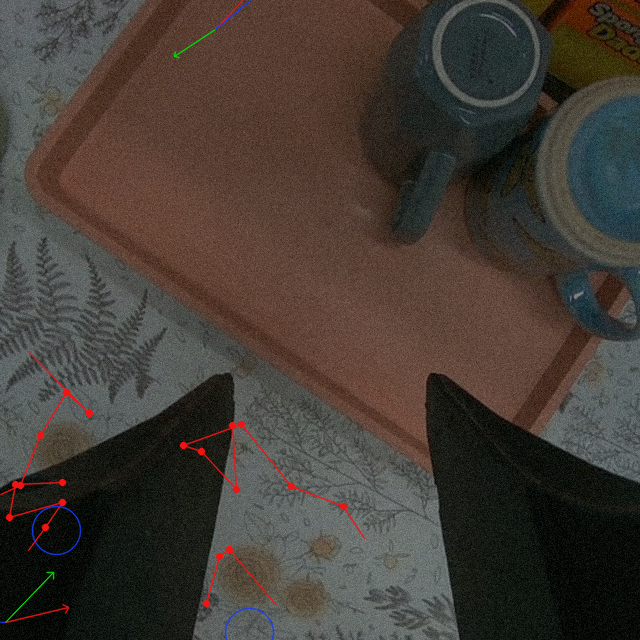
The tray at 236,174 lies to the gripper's left.
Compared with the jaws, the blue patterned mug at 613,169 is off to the right.
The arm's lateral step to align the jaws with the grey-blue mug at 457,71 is five centimetres to the right.
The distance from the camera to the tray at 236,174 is thirty-three centimetres.
